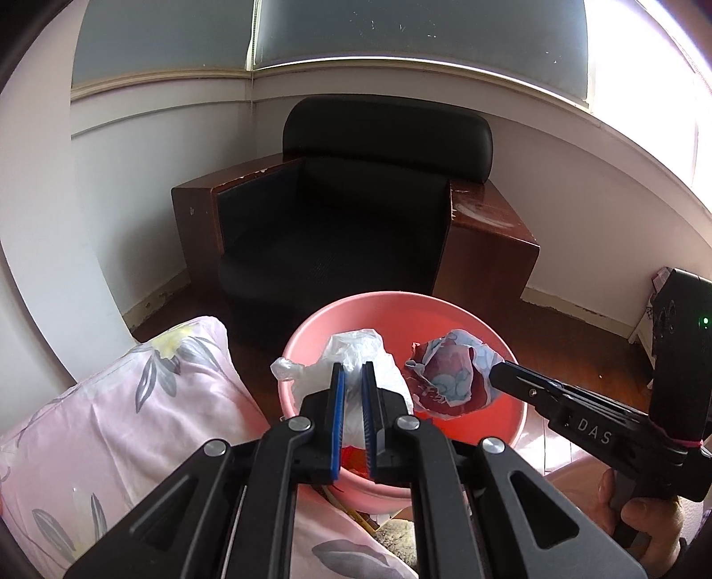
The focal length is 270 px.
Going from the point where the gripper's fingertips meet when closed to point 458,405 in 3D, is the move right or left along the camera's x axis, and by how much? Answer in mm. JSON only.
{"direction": "right", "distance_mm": 78}

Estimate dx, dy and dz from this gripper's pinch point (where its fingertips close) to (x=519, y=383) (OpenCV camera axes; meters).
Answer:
(0.105, 0.016, 0.014)

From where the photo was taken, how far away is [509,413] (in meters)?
0.203

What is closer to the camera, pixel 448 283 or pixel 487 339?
pixel 487 339

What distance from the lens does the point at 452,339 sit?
20.9cm

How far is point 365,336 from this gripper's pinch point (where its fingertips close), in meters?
0.022

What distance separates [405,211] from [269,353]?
636 mm

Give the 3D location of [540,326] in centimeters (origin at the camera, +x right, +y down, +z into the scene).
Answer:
(86.7, 11.3, 106.6)

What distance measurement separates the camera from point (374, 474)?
0.066 meters

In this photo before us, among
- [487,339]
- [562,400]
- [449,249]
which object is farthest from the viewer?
[449,249]

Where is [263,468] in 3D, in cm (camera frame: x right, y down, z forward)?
(-2.2, 4.1, 5.6)

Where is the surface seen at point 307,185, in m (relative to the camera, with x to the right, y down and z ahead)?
(-0.173, -0.429, 0.940)

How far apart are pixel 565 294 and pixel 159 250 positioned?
193.2cm

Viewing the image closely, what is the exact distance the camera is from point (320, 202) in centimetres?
95.2

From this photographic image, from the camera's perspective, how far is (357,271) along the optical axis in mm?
648

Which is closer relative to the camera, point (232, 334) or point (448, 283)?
point (448, 283)

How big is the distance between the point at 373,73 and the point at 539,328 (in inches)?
52.26

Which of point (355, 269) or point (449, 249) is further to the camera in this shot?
point (355, 269)

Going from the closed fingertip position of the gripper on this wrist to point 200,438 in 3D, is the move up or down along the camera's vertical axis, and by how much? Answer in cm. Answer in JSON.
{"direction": "down", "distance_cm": 7.8}

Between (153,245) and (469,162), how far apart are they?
1.259 meters

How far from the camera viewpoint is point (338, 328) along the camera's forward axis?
295 millimetres

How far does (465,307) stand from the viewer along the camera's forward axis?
52.3 centimetres

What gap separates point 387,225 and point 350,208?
0.149 metres

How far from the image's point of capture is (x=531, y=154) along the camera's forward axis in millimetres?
817

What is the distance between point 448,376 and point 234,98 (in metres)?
1.428

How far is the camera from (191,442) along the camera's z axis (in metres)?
0.177

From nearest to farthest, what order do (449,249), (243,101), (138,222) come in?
(449,249) < (138,222) < (243,101)
